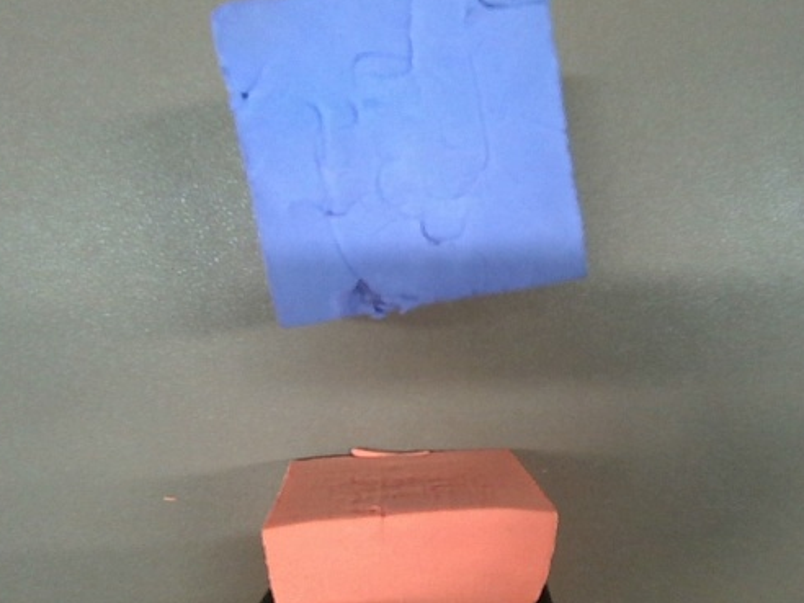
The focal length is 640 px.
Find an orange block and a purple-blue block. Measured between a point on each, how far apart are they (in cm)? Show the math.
Orange block: pixel (407, 559), depth ≈ 13.0 cm
Purple-blue block: pixel (401, 115), depth ≈ 11.7 cm
Gap across the image ≈ 8.6 cm
Depth gap = 13.0 - 11.7 = 1.3 cm
Distance = √(gap across the image² + depth gap²) = √(8.6² + 1.3²) = 8.7 cm
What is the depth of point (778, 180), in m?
0.184
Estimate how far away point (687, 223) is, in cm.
18.3
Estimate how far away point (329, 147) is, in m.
0.116
